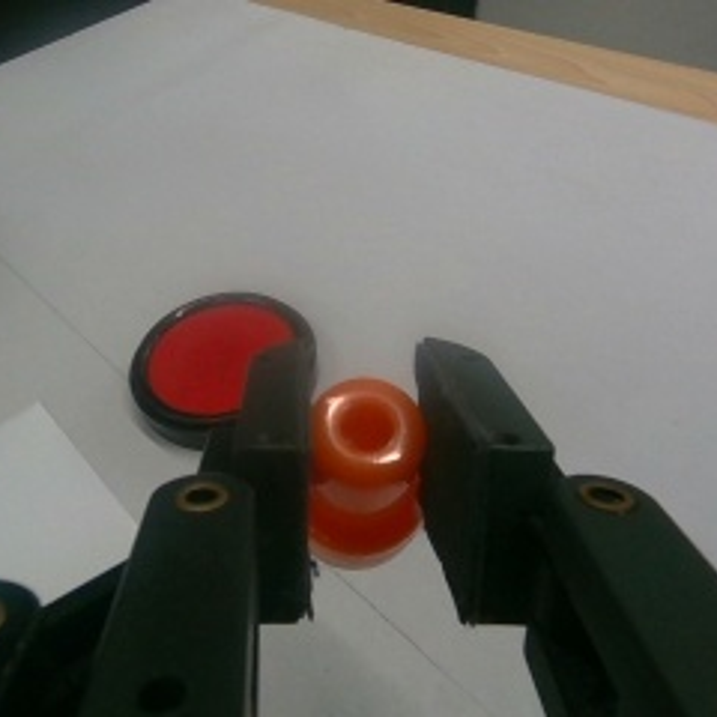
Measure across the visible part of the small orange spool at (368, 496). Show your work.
Actual size ≈ 2.9 cm
Opposite edges: (368, 380), (368, 566)
Size in pixels = 566 − 380 = 186 px
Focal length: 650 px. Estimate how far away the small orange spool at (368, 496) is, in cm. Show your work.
Distance = focal length × actual size / size in pixels = 650 × 2.9 / 186 = 10.1 cm
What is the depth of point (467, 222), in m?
0.297
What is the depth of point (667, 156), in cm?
31.2
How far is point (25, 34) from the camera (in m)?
0.550
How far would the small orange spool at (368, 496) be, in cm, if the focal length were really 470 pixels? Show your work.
Distance = focal length × actual size / size in pixels = 470 × 2.9 / 186 = 7.3 cm
